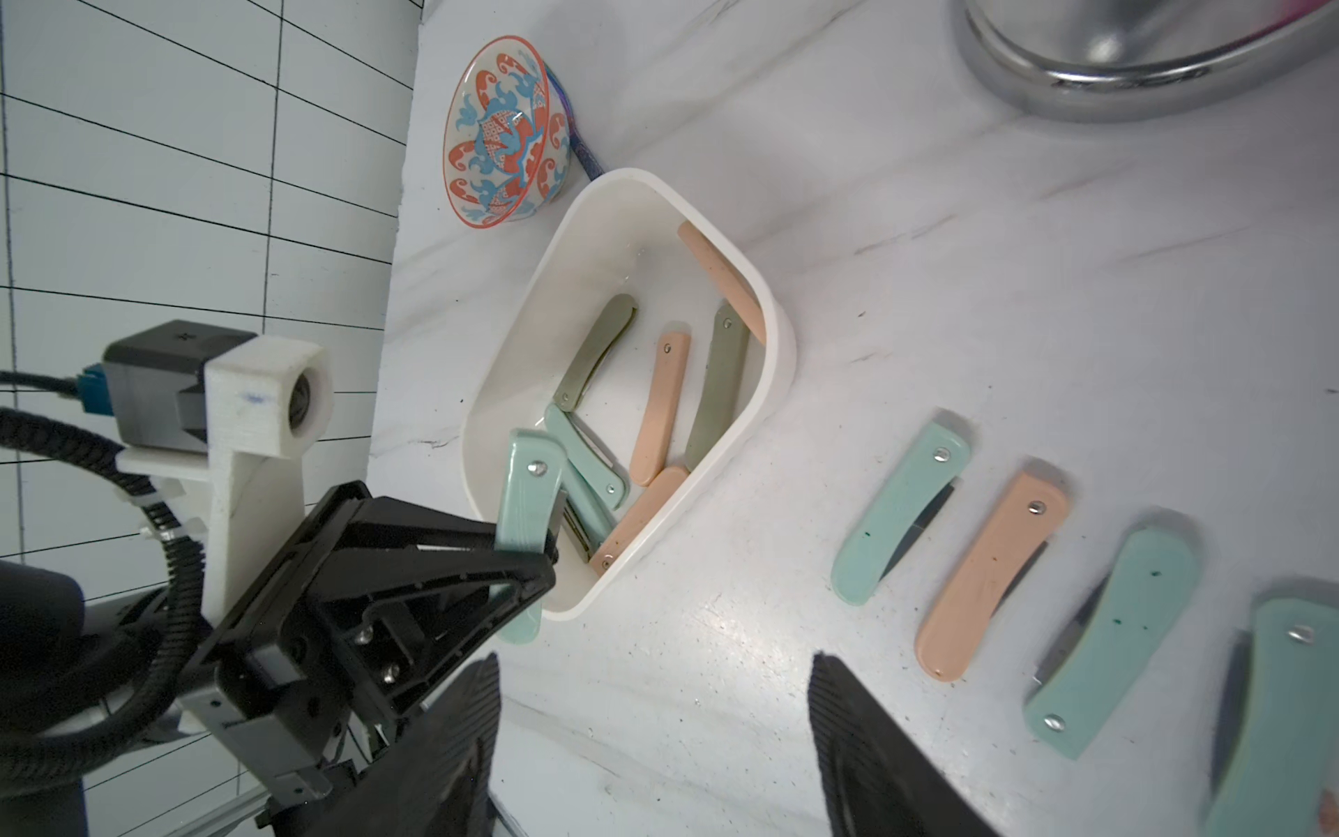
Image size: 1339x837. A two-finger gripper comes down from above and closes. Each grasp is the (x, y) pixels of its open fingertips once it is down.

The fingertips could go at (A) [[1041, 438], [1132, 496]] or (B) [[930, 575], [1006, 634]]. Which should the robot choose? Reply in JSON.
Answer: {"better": "B", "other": "misses"}

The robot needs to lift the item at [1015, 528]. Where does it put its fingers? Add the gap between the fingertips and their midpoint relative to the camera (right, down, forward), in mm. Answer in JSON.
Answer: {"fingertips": [[927, 555], [1043, 613]], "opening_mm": 47, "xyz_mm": [155, 71, 218]}

